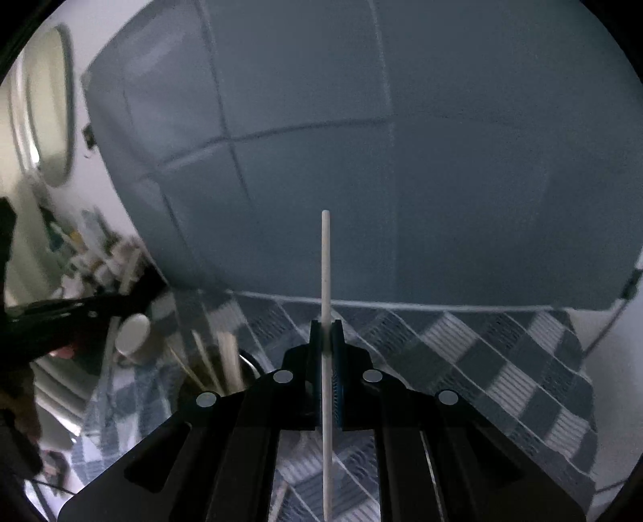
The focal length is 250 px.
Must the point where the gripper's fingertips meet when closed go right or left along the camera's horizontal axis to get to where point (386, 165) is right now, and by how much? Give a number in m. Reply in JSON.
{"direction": "right", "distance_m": 0.075}

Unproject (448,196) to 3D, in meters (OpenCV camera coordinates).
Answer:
(0.158, -0.087, 0.267)

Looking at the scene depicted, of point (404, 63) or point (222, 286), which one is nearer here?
point (404, 63)

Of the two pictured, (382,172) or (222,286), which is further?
(222,286)

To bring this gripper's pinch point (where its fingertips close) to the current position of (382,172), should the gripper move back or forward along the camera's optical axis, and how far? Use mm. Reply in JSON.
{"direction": "forward", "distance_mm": 143}

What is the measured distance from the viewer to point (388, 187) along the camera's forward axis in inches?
11.16

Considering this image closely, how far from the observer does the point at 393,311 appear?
0.42m

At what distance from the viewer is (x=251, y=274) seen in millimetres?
470

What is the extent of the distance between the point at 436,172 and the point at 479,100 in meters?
0.11

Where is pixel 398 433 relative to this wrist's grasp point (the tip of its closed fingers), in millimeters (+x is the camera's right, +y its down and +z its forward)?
(20, 8, -76)

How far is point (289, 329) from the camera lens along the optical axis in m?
0.43

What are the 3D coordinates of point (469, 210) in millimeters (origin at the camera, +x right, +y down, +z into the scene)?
(191, -72, 270)

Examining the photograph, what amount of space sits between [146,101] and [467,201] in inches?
19.77

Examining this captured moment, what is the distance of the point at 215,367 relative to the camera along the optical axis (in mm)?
229

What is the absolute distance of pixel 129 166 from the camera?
0.35 metres

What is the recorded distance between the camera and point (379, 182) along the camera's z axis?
28.2 centimetres

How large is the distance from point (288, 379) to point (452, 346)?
36.5cm

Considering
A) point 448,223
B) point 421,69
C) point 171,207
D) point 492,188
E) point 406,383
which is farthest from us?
point 171,207

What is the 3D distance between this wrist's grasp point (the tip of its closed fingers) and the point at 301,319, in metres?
0.33

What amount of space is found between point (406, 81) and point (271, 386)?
28.4 cm

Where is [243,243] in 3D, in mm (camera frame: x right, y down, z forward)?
(-134, -42, 415)

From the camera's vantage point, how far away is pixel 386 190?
286mm

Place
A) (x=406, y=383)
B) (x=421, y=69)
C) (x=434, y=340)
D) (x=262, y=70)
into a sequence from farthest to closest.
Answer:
(x=434, y=340)
(x=406, y=383)
(x=262, y=70)
(x=421, y=69)

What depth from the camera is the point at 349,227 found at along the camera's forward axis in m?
0.34

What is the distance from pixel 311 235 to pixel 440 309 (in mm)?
263

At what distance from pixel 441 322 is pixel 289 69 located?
0.44 m

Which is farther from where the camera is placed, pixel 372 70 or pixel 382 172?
pixel 382 172
